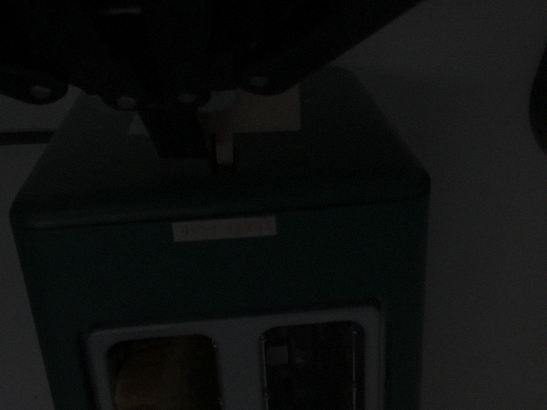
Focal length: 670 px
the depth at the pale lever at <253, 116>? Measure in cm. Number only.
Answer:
19.3
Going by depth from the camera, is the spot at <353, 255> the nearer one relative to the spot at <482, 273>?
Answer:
Yes.
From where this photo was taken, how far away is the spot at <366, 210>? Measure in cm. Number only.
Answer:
19.6
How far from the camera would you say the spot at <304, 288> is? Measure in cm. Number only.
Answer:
20.6
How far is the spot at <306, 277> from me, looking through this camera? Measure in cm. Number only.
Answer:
20.4
